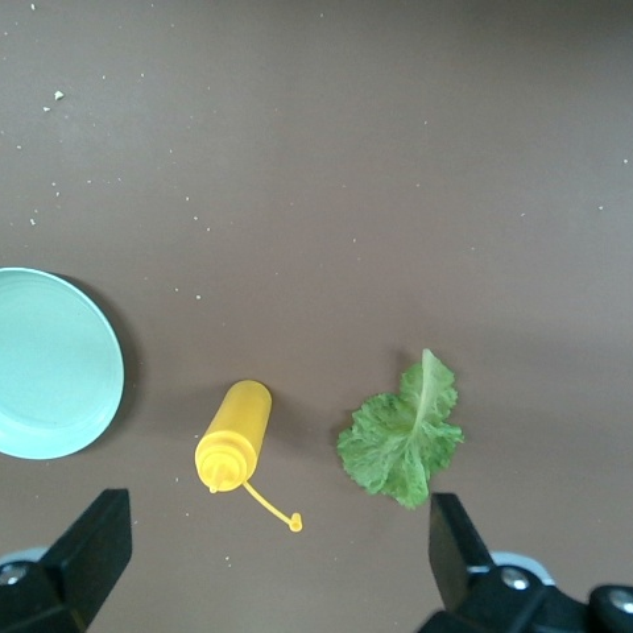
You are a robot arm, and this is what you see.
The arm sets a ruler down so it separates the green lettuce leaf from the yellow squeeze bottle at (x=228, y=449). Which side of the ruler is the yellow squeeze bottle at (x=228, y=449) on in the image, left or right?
Left
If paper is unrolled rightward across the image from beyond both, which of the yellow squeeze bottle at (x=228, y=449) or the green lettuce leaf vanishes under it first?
The yellow squeeze bottle
